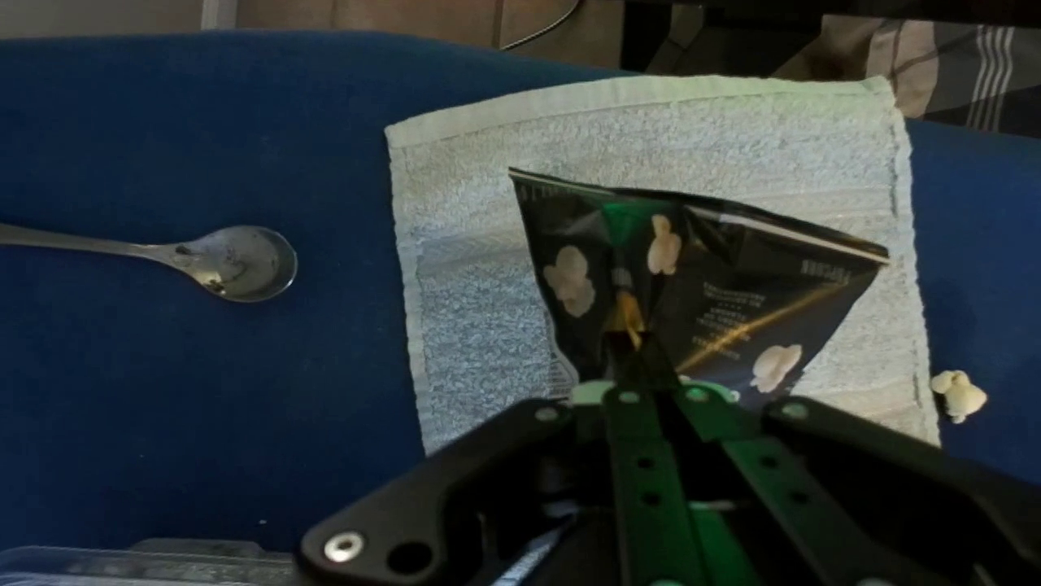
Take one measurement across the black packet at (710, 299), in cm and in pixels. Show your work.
Physical size ≈ 8.8 cm
Edges: (535, 270), (841, 322)
Size in the image = √((841 − 535)² + (322 − 270)²) = 310 px
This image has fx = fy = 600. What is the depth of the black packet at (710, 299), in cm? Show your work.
Distance from the camera = focal length × physical size ÷ size in the image = 600 × 8.8 ÷ 310 = 17.0 cm
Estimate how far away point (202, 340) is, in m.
0.263
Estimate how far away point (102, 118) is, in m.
0.260
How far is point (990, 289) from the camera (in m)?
0.278
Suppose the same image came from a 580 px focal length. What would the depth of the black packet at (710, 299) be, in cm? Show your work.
Distance from the camera = focal length × physical size ÷ size in the image = 580 × 8.8 ÷ 310 = 16.5 cm
